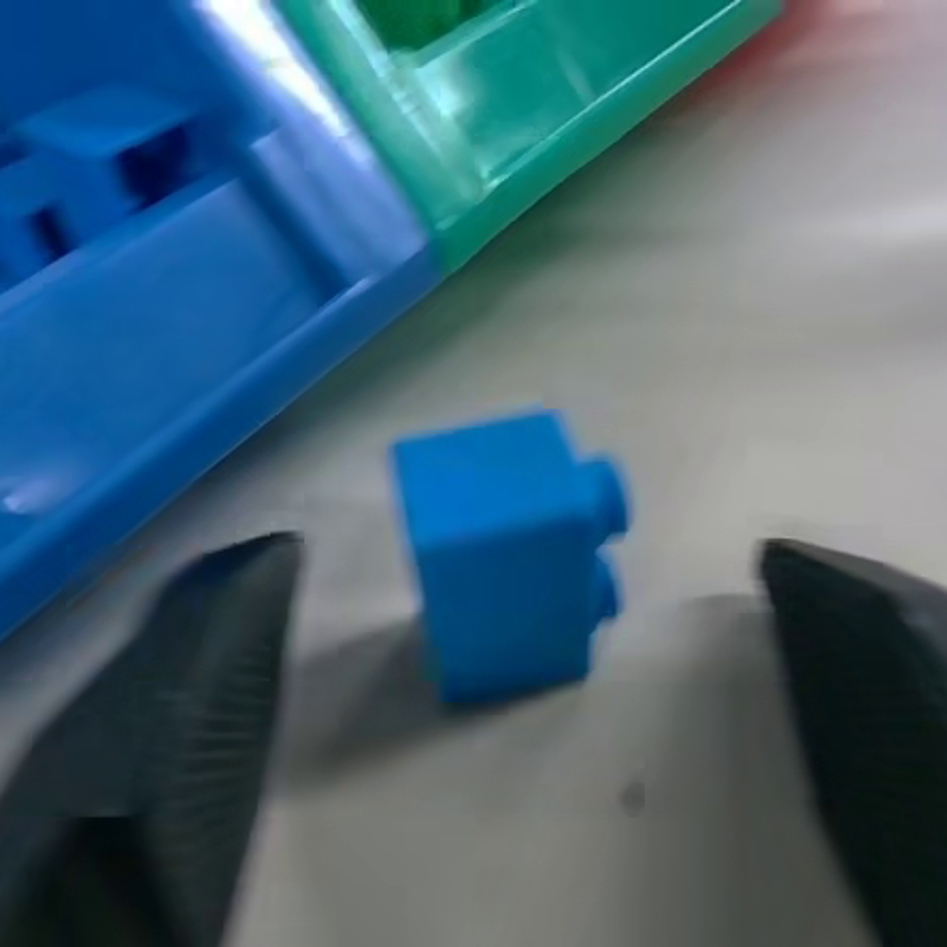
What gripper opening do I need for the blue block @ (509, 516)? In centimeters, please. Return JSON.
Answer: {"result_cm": 2.3}
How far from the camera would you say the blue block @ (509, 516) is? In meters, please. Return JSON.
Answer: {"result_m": 0.088}
